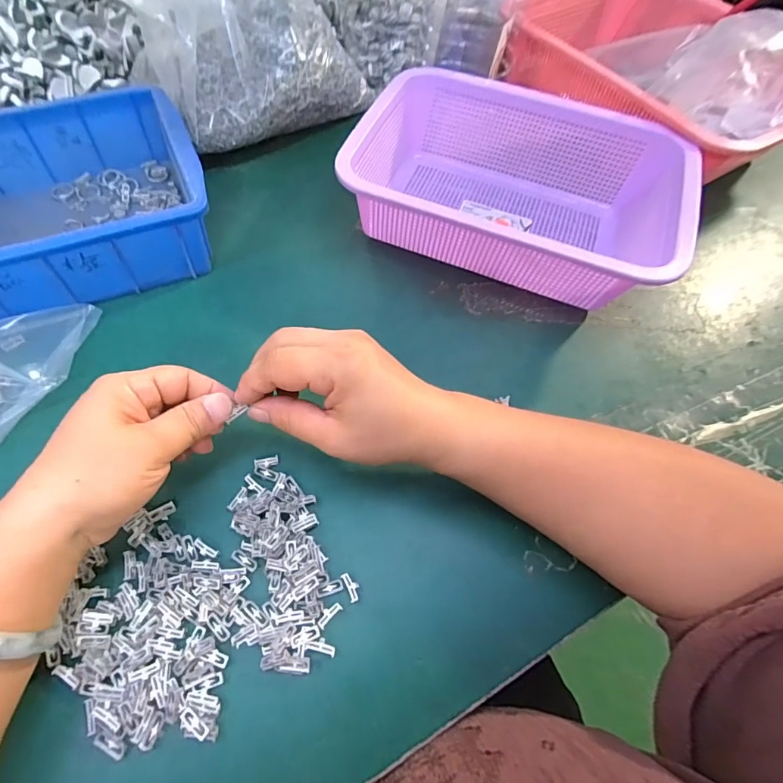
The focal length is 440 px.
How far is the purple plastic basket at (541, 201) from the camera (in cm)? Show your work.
Endpoints: (344, 141), (695, 257)
Physical size ~ 32.7 cm
Apparent size = sqrt((695 - 344)**2 + (257 - 141)**2) = 370 px
Distance = focal length * physical size / apparent size = 440 * 32.7 / 370 = 38.9 cm
